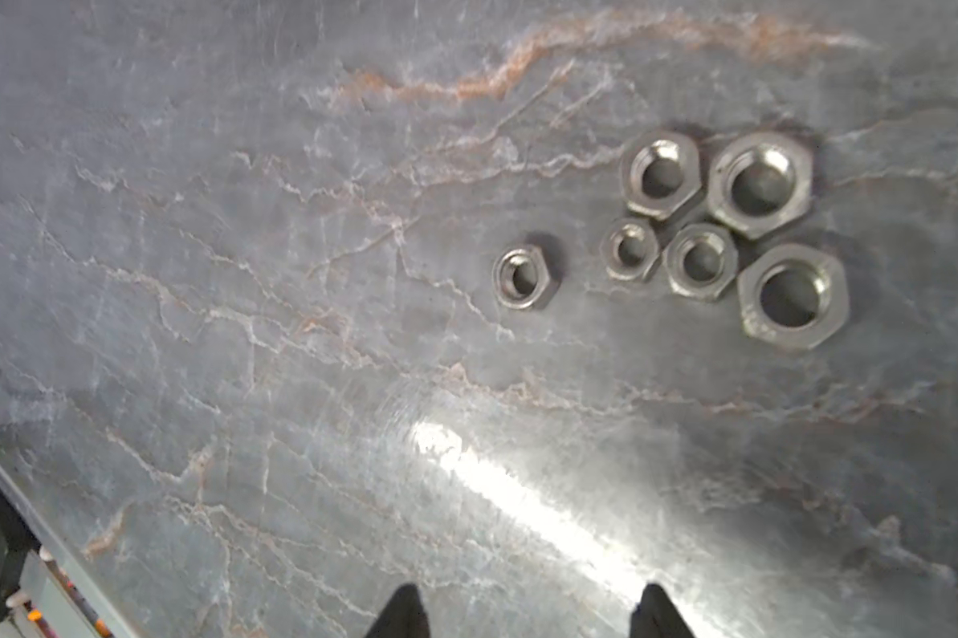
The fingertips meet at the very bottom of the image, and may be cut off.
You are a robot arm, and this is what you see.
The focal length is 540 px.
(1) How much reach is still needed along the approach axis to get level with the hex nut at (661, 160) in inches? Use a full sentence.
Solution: The gripper's remaining advance to be level with the hex nut at (661, 160) is 3.7 inches.
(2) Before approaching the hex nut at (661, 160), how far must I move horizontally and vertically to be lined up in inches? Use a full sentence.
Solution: Depth aside, aligning with the hex nut at (661, 160) needs a move of 1.5 inches right and 2.2 inches up.
